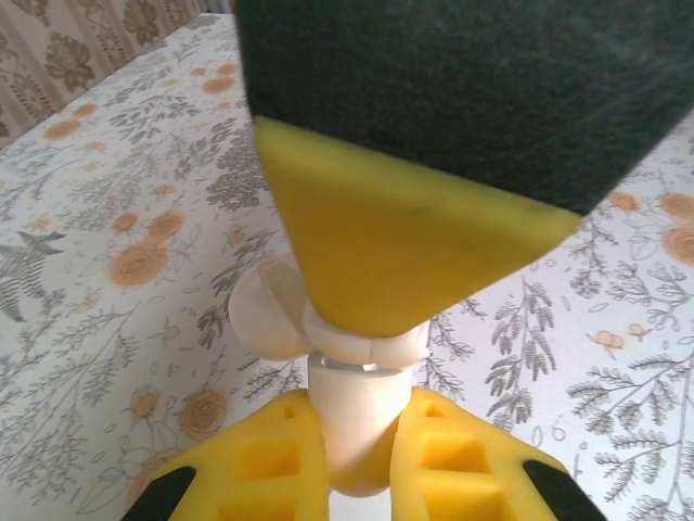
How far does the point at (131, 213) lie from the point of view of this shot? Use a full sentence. Measured from the camera, the point at (131, 213) is 0.366 meters away.
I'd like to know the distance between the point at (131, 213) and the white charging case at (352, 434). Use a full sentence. distance from the point at (131, 213) to the white charging case at (352, 434) is roughly 0.354 meters
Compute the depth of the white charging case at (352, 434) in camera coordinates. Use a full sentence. The white charging case at (352, 434) appears at a camera distance of 0.077 meters.
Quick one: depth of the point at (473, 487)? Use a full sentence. From the viewpoint of this photo, the point at (473, 487) is 0.057 meters away.
